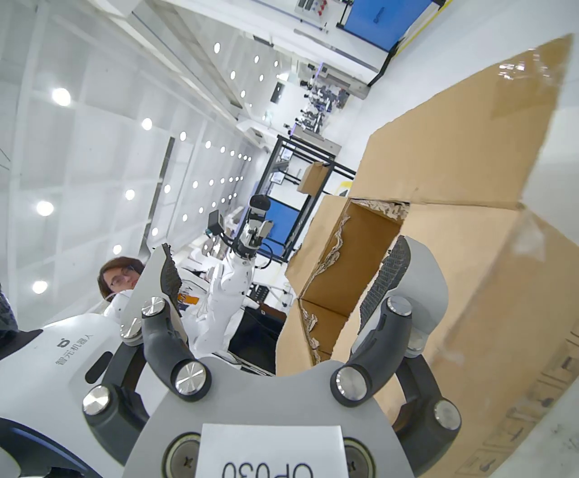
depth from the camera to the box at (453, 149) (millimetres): 175
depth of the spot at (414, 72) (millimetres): 2269
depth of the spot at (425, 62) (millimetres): 2083
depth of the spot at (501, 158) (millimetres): 128
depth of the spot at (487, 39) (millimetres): 1232
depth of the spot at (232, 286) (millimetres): 600
